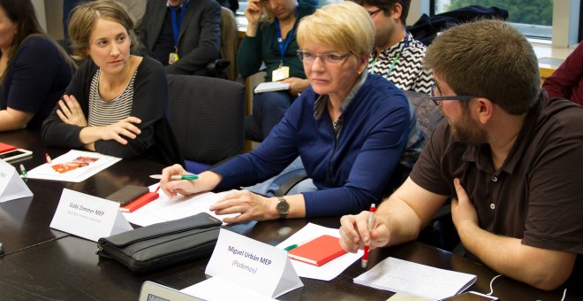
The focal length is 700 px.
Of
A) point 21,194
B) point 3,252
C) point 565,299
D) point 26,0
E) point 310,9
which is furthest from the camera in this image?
point 310,9

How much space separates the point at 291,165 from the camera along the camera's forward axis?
2938 mm

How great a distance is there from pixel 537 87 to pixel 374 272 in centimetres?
62

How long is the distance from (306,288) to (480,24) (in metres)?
0.80

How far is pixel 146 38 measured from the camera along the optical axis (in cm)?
525

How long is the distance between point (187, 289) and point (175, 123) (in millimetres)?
1832

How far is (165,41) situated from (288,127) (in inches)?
109

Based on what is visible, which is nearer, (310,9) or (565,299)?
(565,299)

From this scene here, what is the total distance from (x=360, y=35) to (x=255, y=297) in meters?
1.11

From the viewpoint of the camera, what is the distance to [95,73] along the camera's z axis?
3.15 metres

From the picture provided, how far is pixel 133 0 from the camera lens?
5.77 m

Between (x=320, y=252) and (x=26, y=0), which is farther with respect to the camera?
(x=26, y=0)

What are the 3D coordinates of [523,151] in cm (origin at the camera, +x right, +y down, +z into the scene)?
(59, 0, 179)

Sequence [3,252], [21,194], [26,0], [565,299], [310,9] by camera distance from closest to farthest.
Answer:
1. [565,299]
2. [3,252]
3. [21,194]
4. [26,0]
5. [310,9]

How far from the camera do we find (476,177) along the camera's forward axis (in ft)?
6.31

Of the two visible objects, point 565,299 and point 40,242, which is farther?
point 40,242

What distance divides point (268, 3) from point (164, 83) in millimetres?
1447

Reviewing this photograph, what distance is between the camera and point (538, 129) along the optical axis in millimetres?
1783

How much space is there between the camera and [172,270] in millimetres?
1755

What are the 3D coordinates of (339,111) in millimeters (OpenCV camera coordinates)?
(167, -133, 2443)

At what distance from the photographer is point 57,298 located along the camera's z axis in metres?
1.61

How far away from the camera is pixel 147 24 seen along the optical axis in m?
5.17

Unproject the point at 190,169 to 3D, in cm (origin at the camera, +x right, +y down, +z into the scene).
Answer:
(-47, 9, 329)
